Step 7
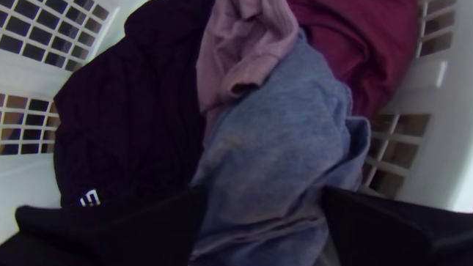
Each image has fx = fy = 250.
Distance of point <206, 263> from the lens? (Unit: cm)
11.4 cm.

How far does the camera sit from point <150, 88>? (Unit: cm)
27.8 cm.

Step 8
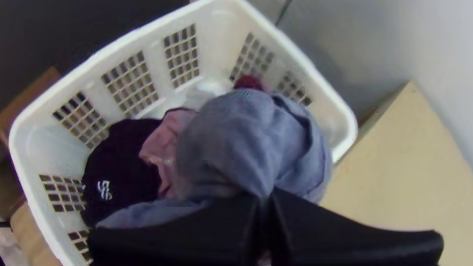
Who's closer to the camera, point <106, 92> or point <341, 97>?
Point <106, 92>.

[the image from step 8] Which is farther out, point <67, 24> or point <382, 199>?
Point <67, 24>.

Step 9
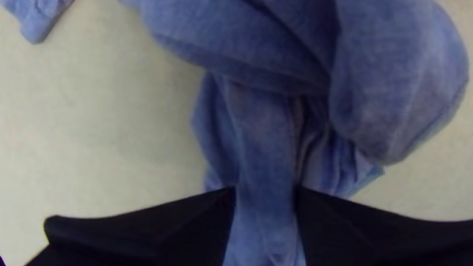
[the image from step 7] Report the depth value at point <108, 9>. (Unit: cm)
29.6 cm.

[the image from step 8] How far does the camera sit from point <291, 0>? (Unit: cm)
69.0 cm.

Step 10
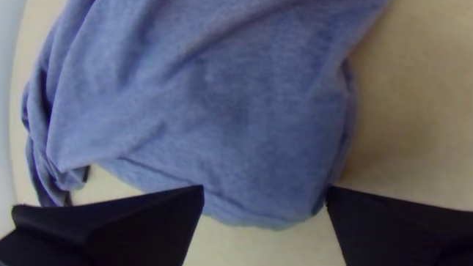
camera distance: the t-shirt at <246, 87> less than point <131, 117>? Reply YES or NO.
YES.

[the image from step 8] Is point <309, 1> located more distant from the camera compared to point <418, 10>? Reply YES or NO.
YES.

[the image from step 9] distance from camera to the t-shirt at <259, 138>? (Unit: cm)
11.3 cm.

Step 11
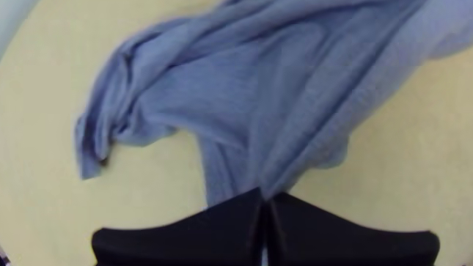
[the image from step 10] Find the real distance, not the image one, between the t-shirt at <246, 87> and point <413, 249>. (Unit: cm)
9.4 cm.

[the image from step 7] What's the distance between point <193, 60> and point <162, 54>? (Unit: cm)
4.2 cm.

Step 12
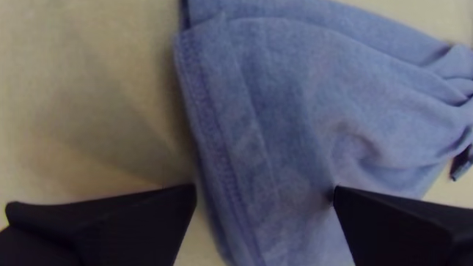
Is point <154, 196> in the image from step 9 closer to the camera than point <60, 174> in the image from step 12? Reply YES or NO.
NO.

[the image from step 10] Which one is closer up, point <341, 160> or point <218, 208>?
Point <341, 160>.

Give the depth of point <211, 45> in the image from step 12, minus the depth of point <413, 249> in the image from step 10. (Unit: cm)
4.8 cm.

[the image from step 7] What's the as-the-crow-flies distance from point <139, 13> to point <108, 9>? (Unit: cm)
5.7 cm.

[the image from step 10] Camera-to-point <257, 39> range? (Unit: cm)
10.7 cm.

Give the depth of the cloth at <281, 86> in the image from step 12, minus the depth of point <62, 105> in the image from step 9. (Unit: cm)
-2.5 cm.

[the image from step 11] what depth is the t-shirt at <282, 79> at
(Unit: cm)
19.8 cm.

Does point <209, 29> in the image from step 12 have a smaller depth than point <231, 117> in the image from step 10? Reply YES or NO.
YES.

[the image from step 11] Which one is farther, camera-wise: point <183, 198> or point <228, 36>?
Point <183, 198>.

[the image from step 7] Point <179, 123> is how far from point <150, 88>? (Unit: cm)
5.5 cm.

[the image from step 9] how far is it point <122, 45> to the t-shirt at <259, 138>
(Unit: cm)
9.0 cm.

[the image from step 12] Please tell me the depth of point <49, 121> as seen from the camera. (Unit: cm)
9.2 cm.

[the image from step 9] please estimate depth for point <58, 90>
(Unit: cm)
13.0 cm.

